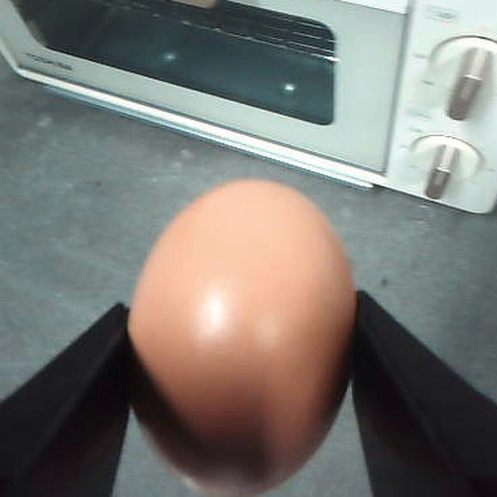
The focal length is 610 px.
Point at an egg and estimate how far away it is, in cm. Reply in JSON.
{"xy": [243, 318], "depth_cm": 9.7}
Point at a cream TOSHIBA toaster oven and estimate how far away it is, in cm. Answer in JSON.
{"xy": [353, 18], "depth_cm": 28.1}
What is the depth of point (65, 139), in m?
0.477
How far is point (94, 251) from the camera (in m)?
0.421
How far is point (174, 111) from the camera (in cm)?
43.9
